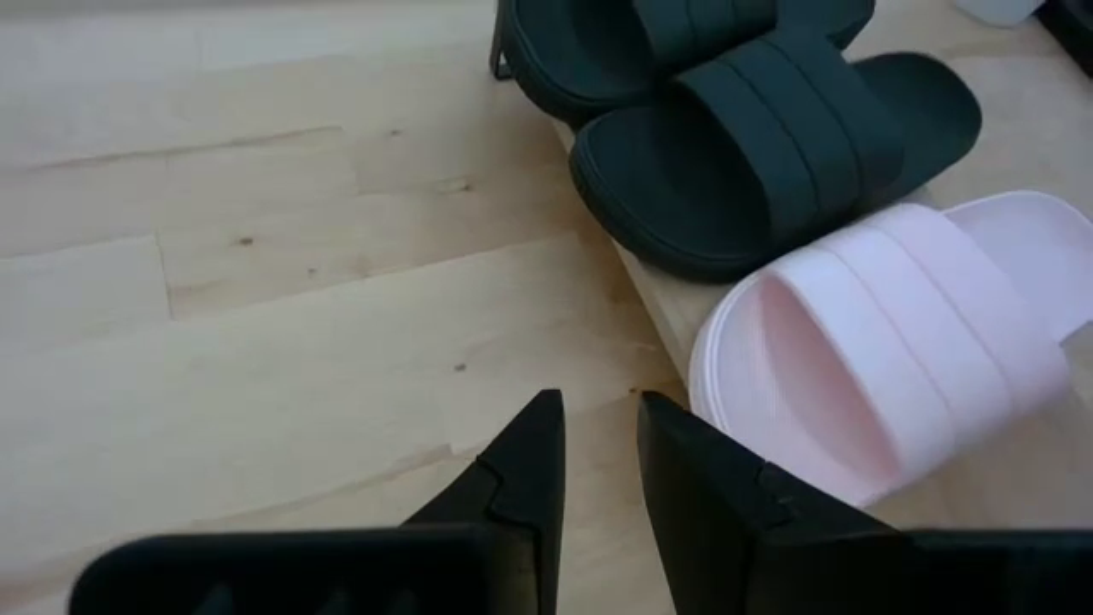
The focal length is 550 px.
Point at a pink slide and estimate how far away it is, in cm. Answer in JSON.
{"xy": [888, 344], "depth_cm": 19.6}
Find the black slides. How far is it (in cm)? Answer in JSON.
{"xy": [769, 137], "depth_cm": 22.3}
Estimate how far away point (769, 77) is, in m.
0.230
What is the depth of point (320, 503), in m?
0.222
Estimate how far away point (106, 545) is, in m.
0.200
